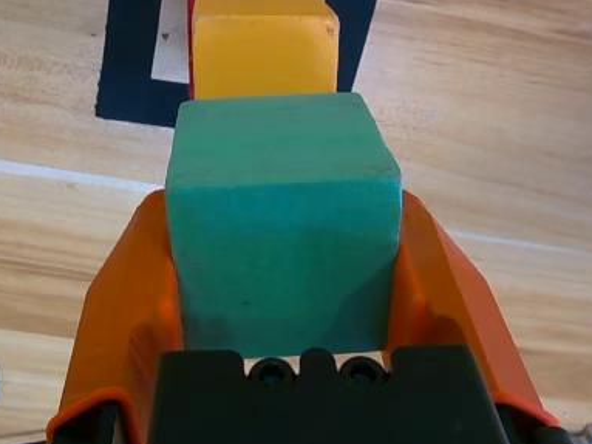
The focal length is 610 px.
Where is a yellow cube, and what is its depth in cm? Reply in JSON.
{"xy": [263, 56], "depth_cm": 16.1}
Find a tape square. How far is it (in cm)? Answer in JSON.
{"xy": [138, 0], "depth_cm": 23.3}
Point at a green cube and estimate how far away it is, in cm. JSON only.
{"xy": [282, 222], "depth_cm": 10.9}
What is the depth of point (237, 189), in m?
0.11
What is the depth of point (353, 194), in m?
0.11
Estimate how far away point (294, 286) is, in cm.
11.5
